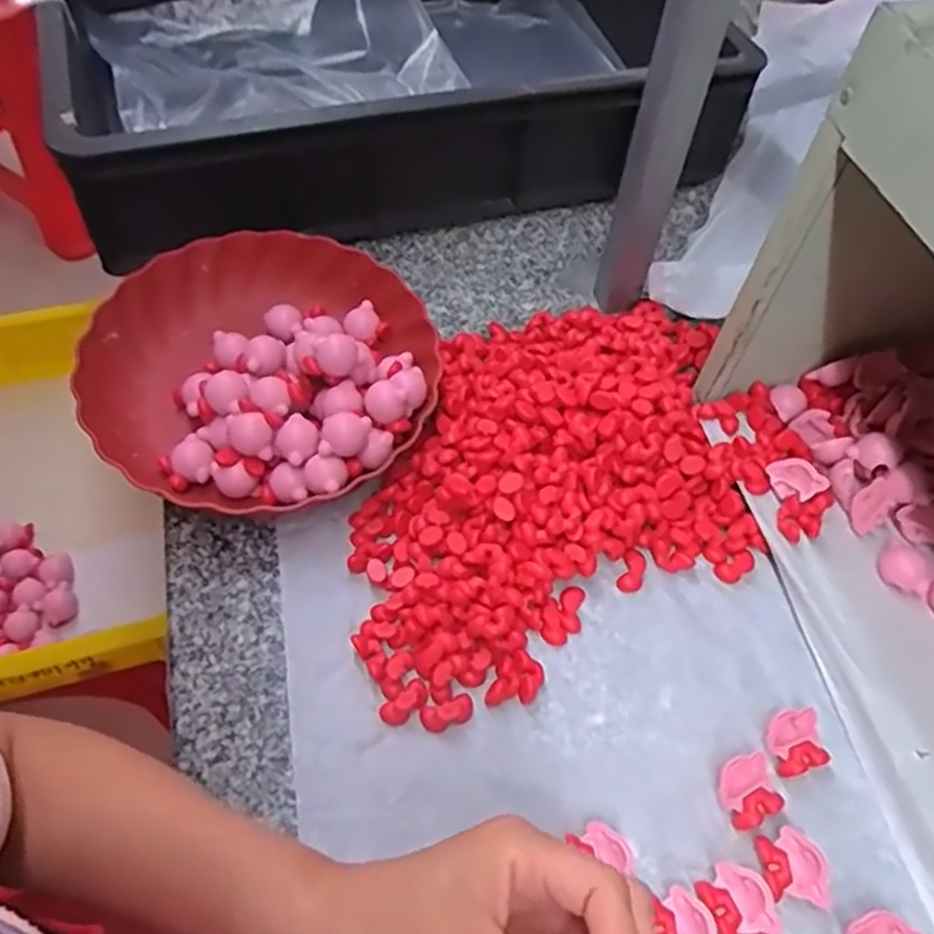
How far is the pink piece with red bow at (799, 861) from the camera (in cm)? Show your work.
Edge pixels: (757, 837), (828, 906)
True size ≈ 5.3 cm
Apparent size = √((828 − 757)² + (906 − 837)²) = 99 px
Focal length ≈ 770 px
Distance from the camera = focal length × true size ÷ apparent size = 770 × 5.3 ÷ 99 = 41.2 cm
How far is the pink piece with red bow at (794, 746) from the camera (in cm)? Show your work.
Edge pixels: (783, 709), (805, 773)
True size ≈ 3.9 cm
Apparent size = √((805 − 783)² + (773 − 709)²) = 68 px
Distance from the camera = focal length × true size ÷ apparent size = 770 × 3.9 ÷ 68 = 44.2 cm
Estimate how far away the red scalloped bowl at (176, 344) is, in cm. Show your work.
Edge pixels: (70, 378), (440, 376)
True size ≈ 26.9 cm
Apparent size = √((440 − 70)² + (378 − 376)²) = 370 px
Distance from the camera = focal length × true size ÷ apparent size = 770 × 26.9 ÷ 370 = 56.0 cm
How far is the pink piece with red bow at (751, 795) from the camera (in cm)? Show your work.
Edge pixels: (733, 758), (761, 824)
True size ≈ 4.1 cm
Apparent size = √((761 − 733)² + (824 − 758)²) = 72 px
Distance from the camera = focal length × true size ÷ apparent size = 770 × 4.1 ÷ 72 = 43.8 cm
